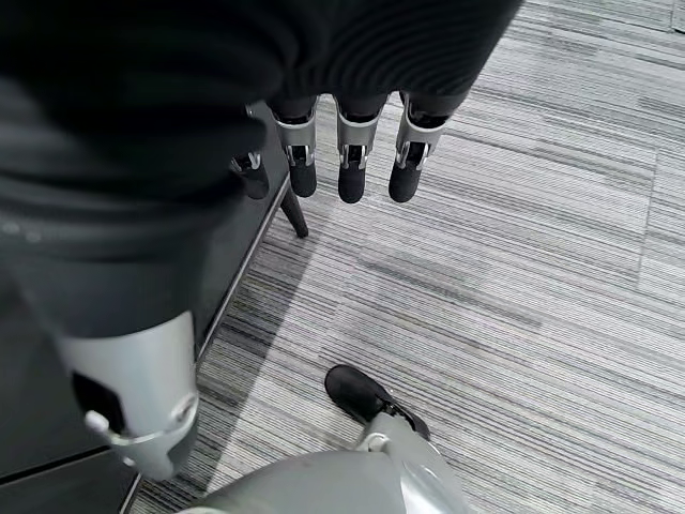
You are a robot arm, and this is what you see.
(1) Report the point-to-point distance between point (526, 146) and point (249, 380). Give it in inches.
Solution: about 26.2 inches
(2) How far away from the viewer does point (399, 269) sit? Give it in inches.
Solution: about 23.6 inches
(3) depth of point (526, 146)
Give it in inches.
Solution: about 25.3 inches
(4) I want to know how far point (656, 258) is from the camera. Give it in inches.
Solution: about 21.9 inches
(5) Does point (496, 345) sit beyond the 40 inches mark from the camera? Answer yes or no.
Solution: no
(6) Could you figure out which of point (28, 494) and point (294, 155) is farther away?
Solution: point (28, 494)
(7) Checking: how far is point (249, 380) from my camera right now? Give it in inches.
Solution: about 22.5 inches
